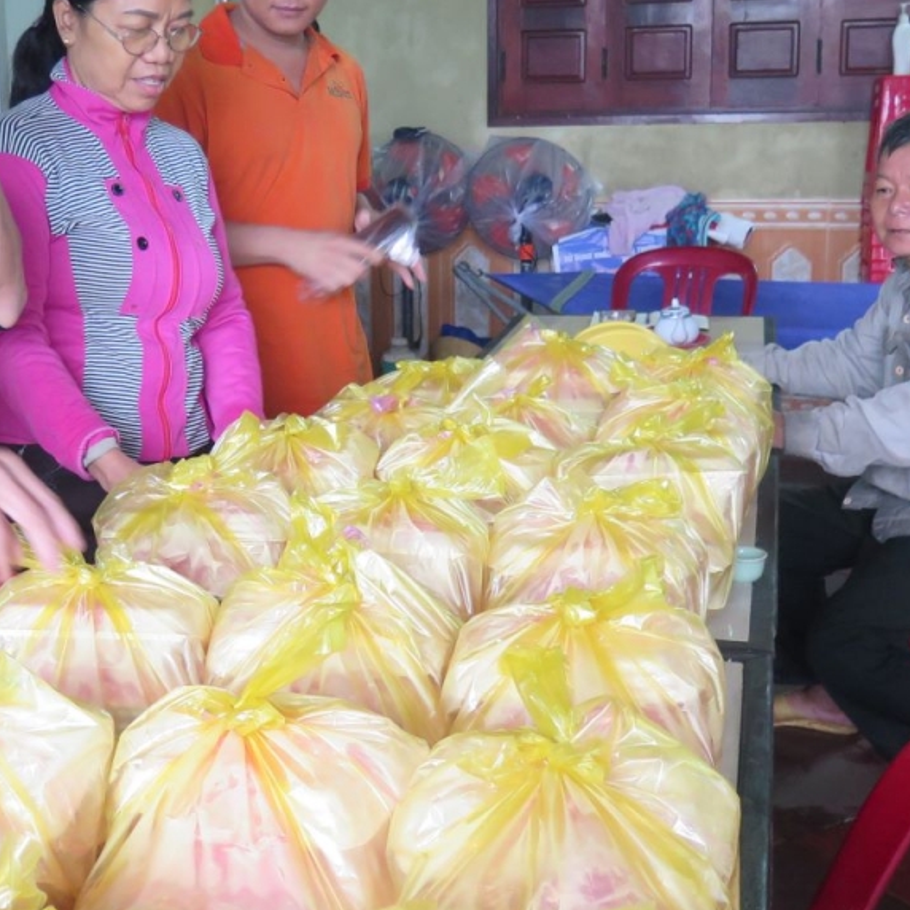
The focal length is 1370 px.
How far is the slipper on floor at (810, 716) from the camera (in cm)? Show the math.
Edge pixels: (773, 716), (856, 729)
True size ≈ 18.9 cm
Apparent size = √((856 - 773)² + (729 - 716)²) = 84 px
Distance = focal length · true size / apparent size = 1370 · 18.9 / 84 = 308.2 cm
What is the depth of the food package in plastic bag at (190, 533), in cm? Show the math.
Edge pixels: (108, 492), (280, 555)
True size ≈ 17.1 cm
Apparent size = √((280 - 108)² + (555 - 492)²) = 183 px
Distance = focal length · true size / apparent size = 1370 · 17.1 / 183 = 128.0 cm
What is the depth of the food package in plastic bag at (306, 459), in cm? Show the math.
Edge pixels: (223, 432), (372, 475)
True size ≈ 17.4 cm
Apparent size = √((372 - 223)² + (475 - 432)²) = 155 px
Distance = focal length · true size / apparent size = 1370 · 17.4 / 155 = 153.8 cm
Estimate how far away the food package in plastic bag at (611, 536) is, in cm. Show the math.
Edge pixels: (490, 539), (705, 548)
True size ≈ 19.4 cm
Apparent size = √((705 - 490)² + (548 - 539)²) = 215 px
Distance = focal length · true size / apparent size = 1370 · 19.4 / 215 = 123.6 cm
